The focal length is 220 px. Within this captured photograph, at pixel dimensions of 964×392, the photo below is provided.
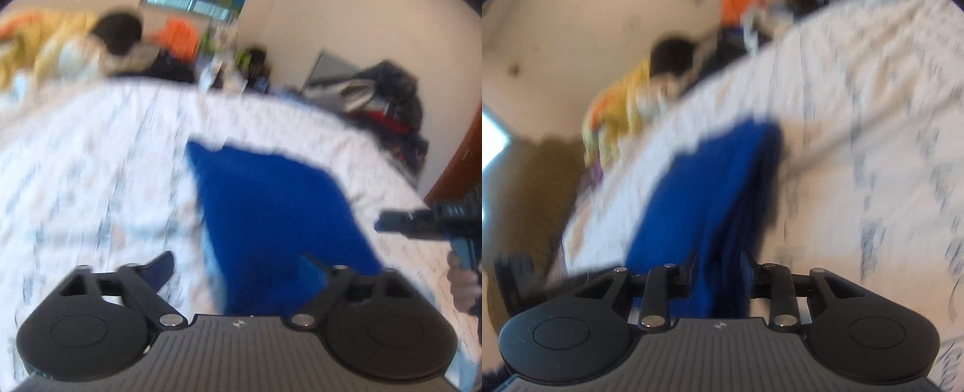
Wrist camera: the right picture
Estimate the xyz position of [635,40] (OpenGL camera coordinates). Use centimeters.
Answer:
(-81.5, 153.8, -162.6)

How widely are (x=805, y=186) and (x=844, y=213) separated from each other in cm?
5.0

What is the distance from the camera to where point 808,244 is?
0.553 feet

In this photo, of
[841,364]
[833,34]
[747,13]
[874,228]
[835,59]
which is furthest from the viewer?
[747,13]

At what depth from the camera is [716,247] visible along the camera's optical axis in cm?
17.4

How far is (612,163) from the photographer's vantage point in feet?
3.122

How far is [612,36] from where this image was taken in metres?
1.537

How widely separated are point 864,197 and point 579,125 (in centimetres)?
263.1

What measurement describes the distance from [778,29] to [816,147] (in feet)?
2.012

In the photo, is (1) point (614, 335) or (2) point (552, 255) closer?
(1) point (614, 335)

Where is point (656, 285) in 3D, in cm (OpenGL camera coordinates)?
(-2.4, -3.1, -7.7)

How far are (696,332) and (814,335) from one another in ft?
0.106

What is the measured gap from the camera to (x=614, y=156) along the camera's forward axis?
93.3 cm

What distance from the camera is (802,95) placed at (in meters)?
0.280

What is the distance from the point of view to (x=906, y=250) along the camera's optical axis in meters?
0.110

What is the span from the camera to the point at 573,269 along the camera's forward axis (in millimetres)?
574

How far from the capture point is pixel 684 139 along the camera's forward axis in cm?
48.1

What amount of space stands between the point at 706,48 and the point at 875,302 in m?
1.092

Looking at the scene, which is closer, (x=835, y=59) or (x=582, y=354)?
(x=582, y=354)

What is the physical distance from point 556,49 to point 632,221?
2431 millimetres

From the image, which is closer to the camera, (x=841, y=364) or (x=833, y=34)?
(x=841, y=364)

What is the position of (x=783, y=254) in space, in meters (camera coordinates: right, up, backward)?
(0.052, -0.043, -0.179)

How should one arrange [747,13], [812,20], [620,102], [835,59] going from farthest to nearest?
1. [620,102]
2. [747,13]
3. [812,20]
4. [835,59]
